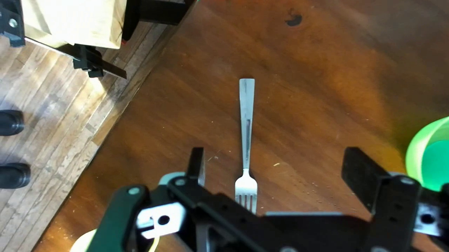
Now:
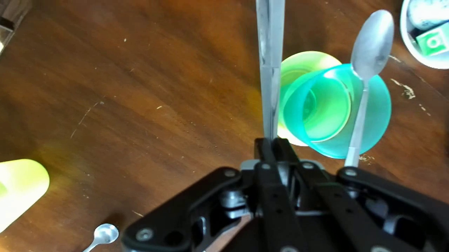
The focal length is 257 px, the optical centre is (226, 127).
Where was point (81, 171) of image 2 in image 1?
hidden
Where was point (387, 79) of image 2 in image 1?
out of view
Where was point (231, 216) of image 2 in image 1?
moved
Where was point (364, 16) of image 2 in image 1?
out of view
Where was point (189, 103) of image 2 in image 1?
[310, 160]
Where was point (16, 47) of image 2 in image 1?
[140, 102]
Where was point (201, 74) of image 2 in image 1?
[325, 128]
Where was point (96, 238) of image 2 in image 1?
out of view
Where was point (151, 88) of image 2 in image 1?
[268, 143]
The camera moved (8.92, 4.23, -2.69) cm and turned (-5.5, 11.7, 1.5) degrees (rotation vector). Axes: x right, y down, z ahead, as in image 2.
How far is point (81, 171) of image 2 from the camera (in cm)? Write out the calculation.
Match in image 1: hidden, so can't triangulate
Depth ≈ 35.8 cm
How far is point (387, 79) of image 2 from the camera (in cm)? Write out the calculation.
Match in image 1: out of view, so can't triangulate
Depth ≈ 38.2 cm
